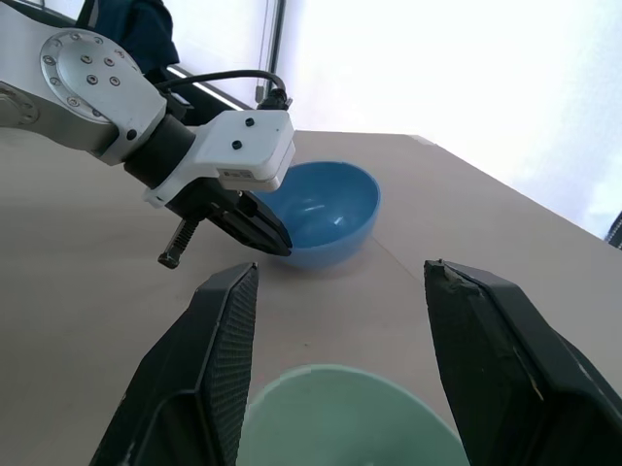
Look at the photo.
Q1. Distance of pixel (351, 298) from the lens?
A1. 34.2 cm

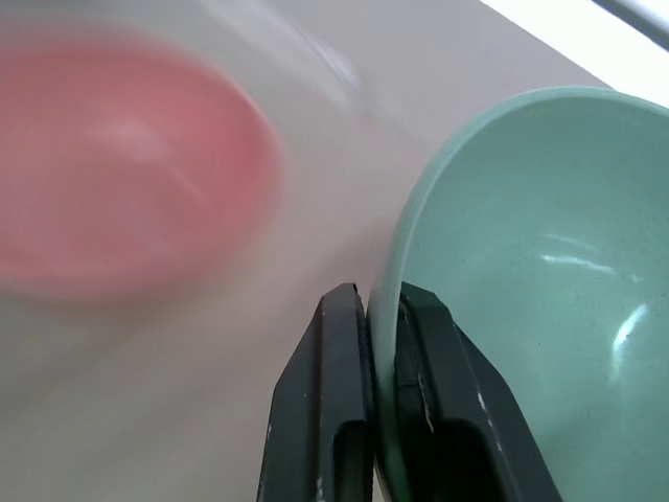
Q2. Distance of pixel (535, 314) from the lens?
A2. 13.1 cm

